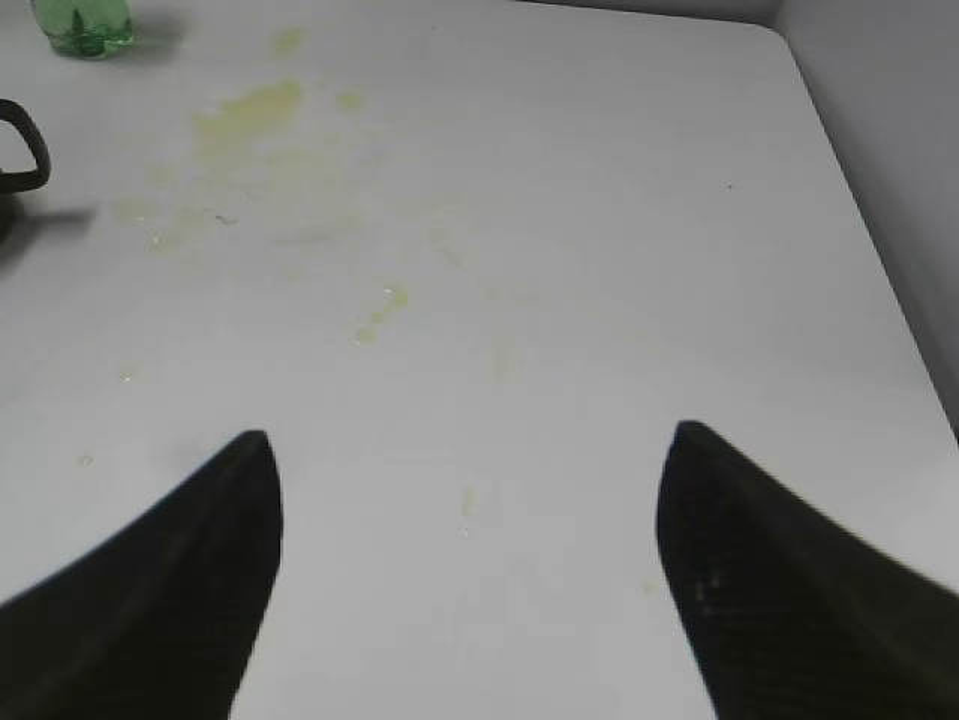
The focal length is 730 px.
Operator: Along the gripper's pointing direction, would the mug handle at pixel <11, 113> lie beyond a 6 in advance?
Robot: Yes
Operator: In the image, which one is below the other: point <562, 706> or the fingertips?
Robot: Point <562, 706>
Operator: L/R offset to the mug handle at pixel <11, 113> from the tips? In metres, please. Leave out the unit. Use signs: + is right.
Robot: -0.230
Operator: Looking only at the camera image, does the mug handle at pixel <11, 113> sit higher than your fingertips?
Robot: Yes
